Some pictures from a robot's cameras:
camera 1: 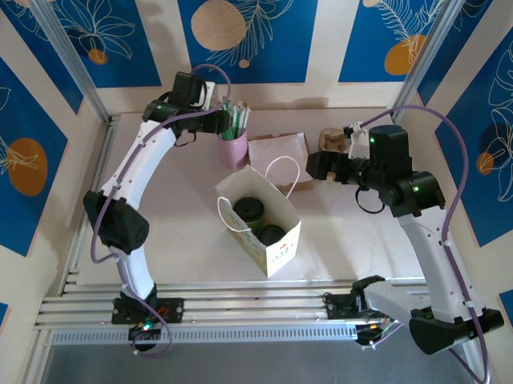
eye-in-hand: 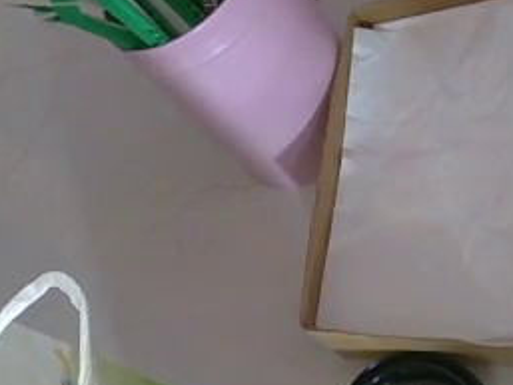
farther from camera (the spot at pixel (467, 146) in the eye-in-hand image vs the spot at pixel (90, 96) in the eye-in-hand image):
The spot at pixel (90, 96) in the eye-in-hand image
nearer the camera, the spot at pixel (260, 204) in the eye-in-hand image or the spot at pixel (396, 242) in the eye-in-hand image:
The spot at pixel (396, 242) in the eye-in-hand image
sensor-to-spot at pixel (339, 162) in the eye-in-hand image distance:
47.5 centimetres
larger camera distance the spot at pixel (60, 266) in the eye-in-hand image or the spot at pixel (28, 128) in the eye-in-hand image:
The spot at pixel (28, 128) in the eye-in-hand image
